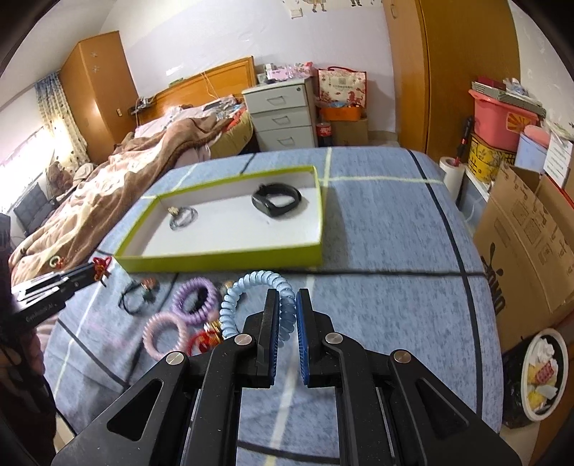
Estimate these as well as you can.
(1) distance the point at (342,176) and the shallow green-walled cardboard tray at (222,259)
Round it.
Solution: 22 centimeters
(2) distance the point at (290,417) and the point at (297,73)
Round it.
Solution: 170 centimeters
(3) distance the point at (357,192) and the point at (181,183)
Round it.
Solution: 35 centimeters
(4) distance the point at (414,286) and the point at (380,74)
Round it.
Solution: 174 centimeters
